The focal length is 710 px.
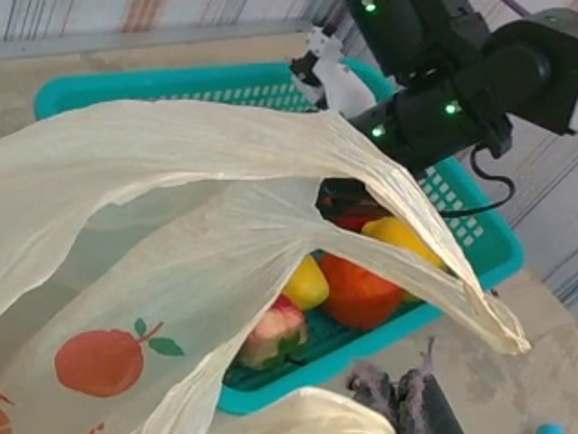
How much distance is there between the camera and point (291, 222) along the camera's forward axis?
1.067ft

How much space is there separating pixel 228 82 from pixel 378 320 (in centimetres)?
23.1

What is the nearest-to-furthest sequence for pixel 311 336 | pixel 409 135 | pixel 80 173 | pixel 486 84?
pixel 80 173 → pixel 486 84 → pixel 409 135 → pixel 311 336

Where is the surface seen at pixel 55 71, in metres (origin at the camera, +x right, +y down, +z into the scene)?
(-0.207, -0.132, 0.659)

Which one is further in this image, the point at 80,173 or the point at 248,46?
the point at 248,46

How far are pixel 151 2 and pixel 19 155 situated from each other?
19.75 inches

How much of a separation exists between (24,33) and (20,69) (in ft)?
0.200

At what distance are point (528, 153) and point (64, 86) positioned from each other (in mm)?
545

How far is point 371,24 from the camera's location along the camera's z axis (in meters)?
0.452

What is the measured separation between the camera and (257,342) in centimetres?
50.4

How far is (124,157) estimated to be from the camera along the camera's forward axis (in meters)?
0.284

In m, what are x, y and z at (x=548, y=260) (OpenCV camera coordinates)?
(0.318, 0.054, 0.843)

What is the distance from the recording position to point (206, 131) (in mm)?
294

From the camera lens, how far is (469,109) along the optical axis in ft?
1.400

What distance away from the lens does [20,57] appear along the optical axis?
26.13 inches

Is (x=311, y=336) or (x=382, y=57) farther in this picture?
(x=311, y=336)

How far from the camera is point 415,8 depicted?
43.3 centimetres

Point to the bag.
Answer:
[84,256]
